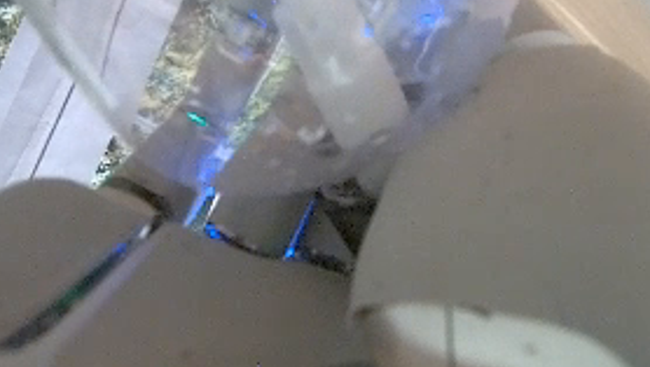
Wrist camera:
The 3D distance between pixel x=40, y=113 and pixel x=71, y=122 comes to 1 in.
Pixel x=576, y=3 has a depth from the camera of 19 in.
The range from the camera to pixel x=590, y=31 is 20 in.
